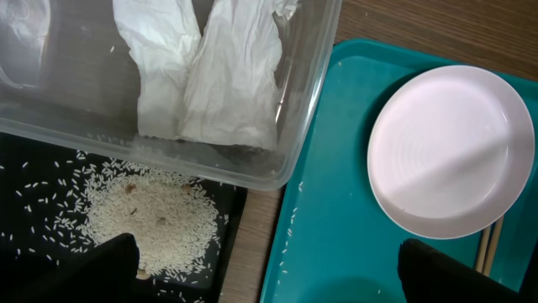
Euclidean distance to the shallow black tray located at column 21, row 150 from fingertips (millimetres) ... 315
